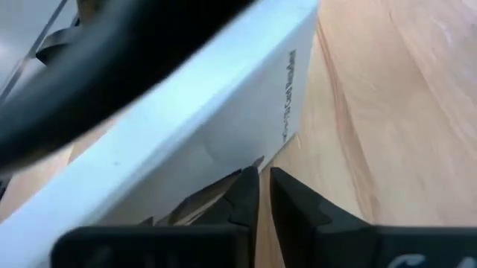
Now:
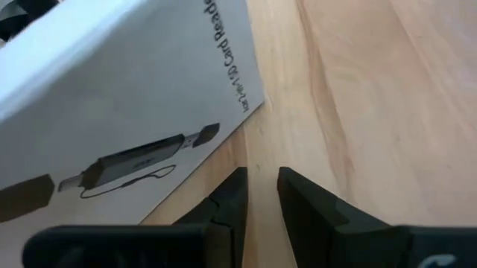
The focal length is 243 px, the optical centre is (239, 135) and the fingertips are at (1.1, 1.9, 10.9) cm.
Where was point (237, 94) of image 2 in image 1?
[283, 129]
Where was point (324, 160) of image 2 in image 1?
[350, 195]
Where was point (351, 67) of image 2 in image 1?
[375, 110]
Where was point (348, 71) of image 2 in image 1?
[372, 113]
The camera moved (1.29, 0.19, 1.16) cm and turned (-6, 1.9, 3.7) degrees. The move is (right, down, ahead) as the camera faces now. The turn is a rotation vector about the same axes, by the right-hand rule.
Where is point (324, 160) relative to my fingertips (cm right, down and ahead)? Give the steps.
Match in image 1: (350, 195)
Lens distortion: small
Corrected for the turn = (350, 195) rotated by (6, -1.9, -3.7) degrees = (341, 161)
Shift in x = 341 − 324 = 17 px
Pixels from centre = 341 − 239 = 102 px
Depth = (focal length × move right − pixels from centre × move ahead) ÷ shift = (243 × 1.29 − 102 × 1.16) ÷ 17 = (313.47 − 118.32) ÷ 17 = 195.15 ÷ 17 = 11.5 cm
Right of the camera = (x − centre x) × depth ÷ focal length = (324 − 239) × 11.5 ÷ 243 = 4.0 cm
Down from the camera = (y − centre y) × depth ÷ focal length = (160 − 135) × 11.5 ÷ 243 = 1.2 cm
Offset = (right, down, depth) − fingertips = (4.0, 1.2, 11.5) − (1.1, 1.9, 10.9) = (2.9, -0.7, 0.6) cm
Between the fingers? maybe
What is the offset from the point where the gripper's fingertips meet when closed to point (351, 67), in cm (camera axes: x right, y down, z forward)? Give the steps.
Match in image 1: (375, 110)
Lens distortion: small, but the point shifts too little to triangulate reliably
Depth by eye ≈ 12.7 cm
Right of the camera = (x − centre x) × depth ÷ focal length = (351 − 239) × 12.7 ÷ 243 = 5.9 cm
Down from the camera = (y − centre y) × depth ÷ focal length = (67 − 135) × 12.7 ÷ 243 = -3.6 cm
Offset = (right, down, depth) − fingertips = (5.9, -3.6, 12.7) − (1.1, 1.9, 10.9) = (4.8, -5.5, 1.8) cm
Between the fingers? no
